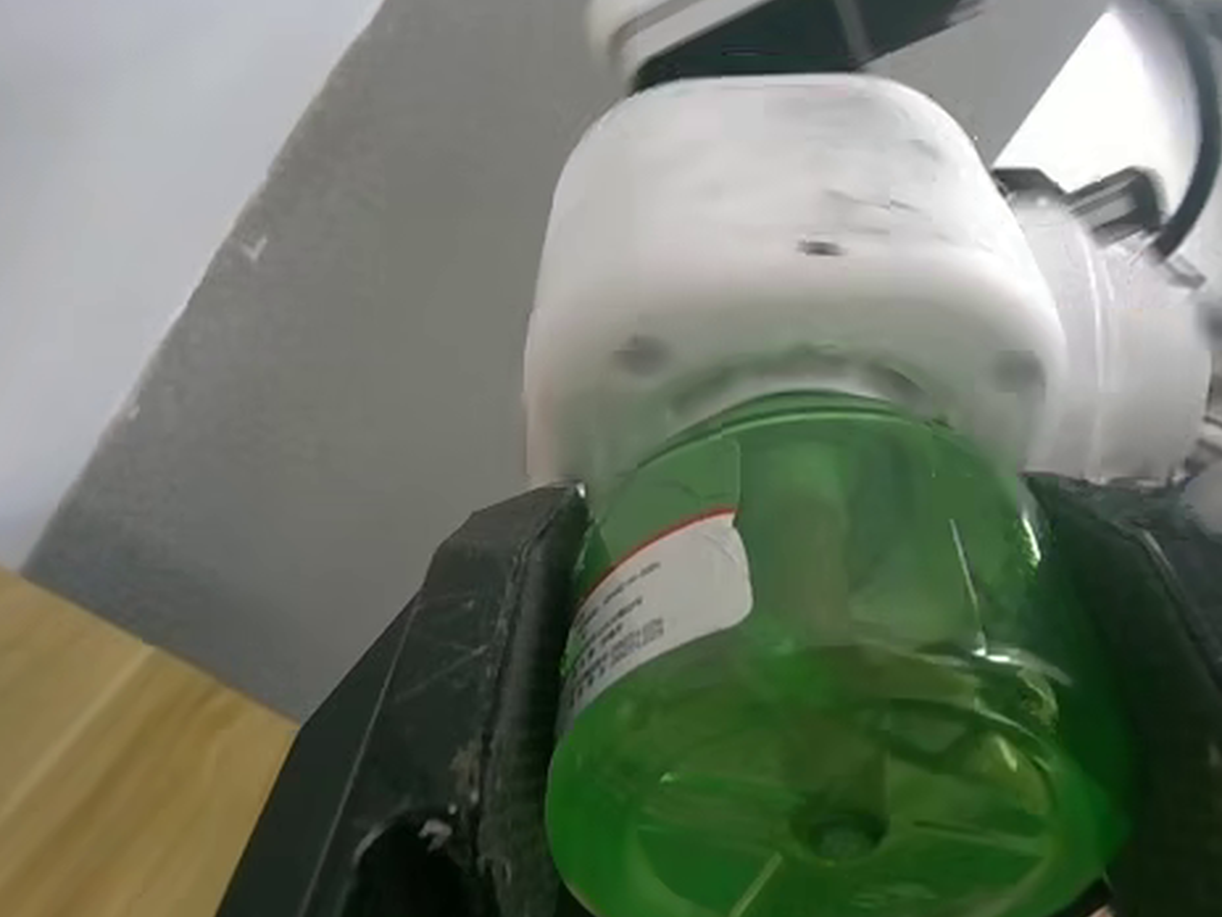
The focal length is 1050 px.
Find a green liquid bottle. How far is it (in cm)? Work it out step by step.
Position in the image: (841, 757)
Edge pixels: (564, 683), (1104, 683)
Span in the image = 1104 − 564 = 540 px
Real span ≈ 3.8 cm
Distance = focal length × real span ÷ span in the image = 1050 × 3.8 ÷ 540 = 7.4 cm
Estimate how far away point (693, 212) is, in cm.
10.2
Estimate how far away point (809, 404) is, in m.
0.085
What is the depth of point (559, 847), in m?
0.075
